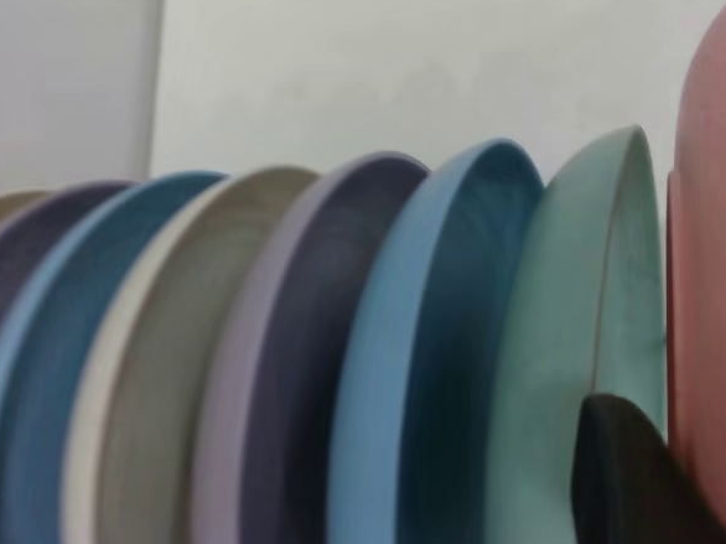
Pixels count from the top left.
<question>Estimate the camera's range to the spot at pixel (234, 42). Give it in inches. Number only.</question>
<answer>17.6</answer>
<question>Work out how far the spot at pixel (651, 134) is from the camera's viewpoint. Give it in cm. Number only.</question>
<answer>35.0</answer>
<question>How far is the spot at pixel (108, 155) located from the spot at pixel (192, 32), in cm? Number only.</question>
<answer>9.1</answer>
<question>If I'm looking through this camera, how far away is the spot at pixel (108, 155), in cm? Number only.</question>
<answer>47.4</answer>
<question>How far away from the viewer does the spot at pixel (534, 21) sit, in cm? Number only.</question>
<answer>37.7</answer>
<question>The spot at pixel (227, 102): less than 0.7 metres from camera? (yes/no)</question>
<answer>yes</answer>
